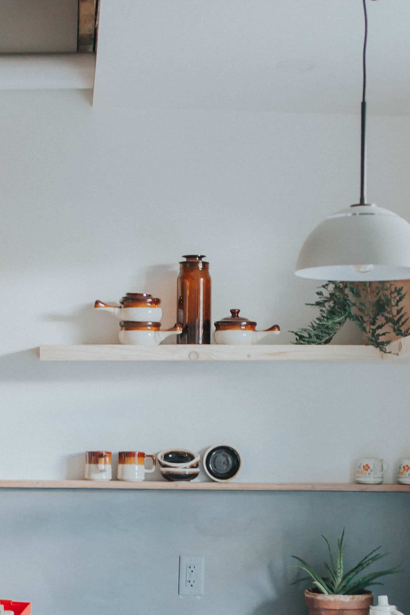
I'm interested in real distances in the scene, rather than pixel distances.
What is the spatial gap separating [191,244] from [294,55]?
0.71 m

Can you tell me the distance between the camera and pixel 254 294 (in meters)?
3.28

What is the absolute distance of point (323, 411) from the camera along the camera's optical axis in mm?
3254

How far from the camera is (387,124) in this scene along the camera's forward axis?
3.39 meters

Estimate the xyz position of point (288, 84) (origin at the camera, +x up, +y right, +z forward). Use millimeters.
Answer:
(631, 238, 3063)

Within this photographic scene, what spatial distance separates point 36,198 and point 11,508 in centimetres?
98

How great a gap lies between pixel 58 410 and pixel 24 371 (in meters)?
0.16

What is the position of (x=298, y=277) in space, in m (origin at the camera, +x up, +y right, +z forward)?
(0.08, 0.27, 3.04)

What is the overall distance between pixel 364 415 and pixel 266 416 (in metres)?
0.32

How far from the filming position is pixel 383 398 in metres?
3.28

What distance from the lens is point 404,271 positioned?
231 cm

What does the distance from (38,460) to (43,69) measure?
1202 millimetres

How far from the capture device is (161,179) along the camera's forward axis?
3301mm

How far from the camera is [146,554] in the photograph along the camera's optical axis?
10.1ft

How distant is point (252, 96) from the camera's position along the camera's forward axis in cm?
318

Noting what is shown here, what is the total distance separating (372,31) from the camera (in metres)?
2.65

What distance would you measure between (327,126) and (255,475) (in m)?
1.13

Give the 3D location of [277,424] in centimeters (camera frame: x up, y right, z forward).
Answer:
(-37, 23, 323)
